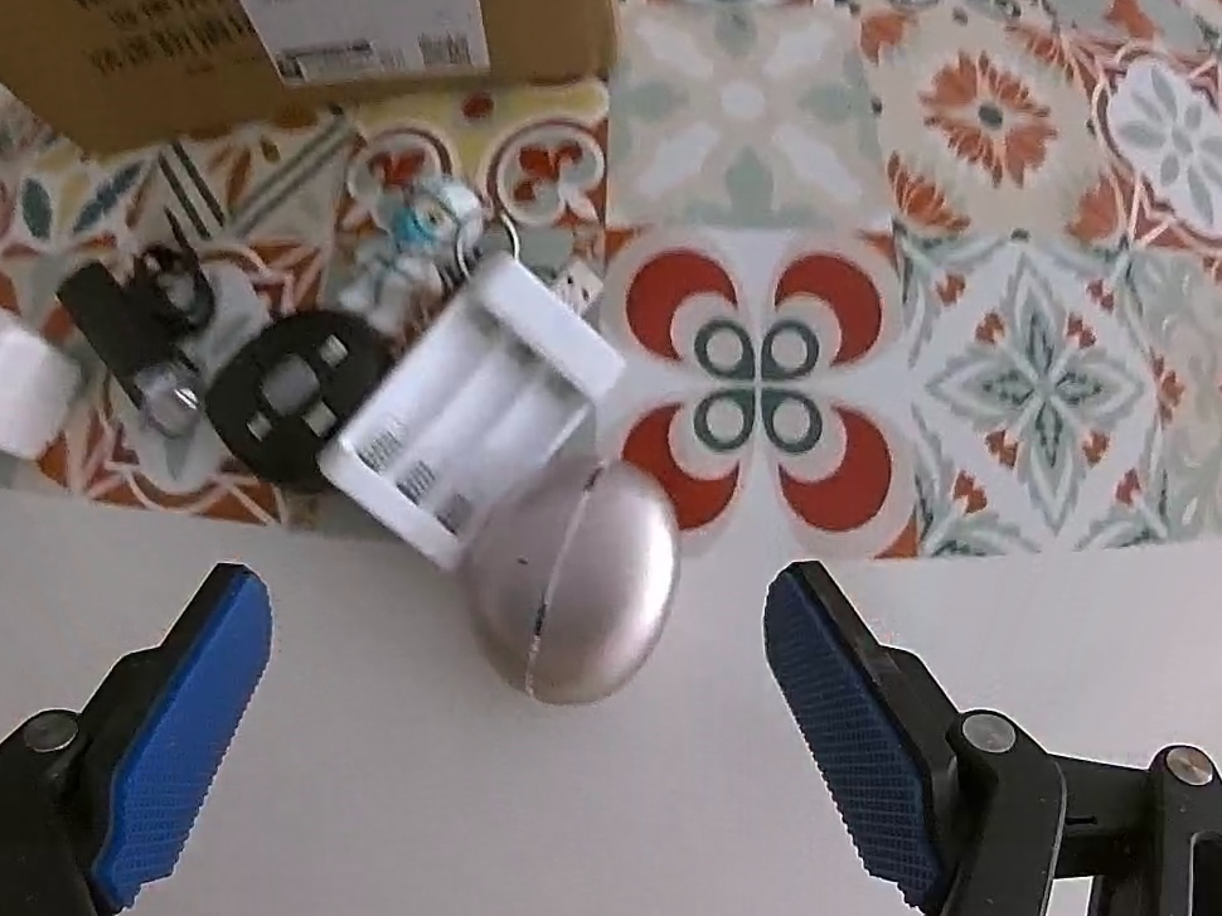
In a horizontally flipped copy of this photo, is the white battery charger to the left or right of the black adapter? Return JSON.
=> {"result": "left"}
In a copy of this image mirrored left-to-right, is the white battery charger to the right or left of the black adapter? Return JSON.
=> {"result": "left"}
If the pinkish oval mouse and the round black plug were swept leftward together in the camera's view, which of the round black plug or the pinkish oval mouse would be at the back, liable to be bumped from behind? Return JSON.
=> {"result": "the pinkish oval mouse"}
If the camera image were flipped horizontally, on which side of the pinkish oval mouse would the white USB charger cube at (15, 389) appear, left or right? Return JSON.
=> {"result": "right"}
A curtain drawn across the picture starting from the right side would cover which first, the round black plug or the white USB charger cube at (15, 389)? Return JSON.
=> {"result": "the round black plug"}
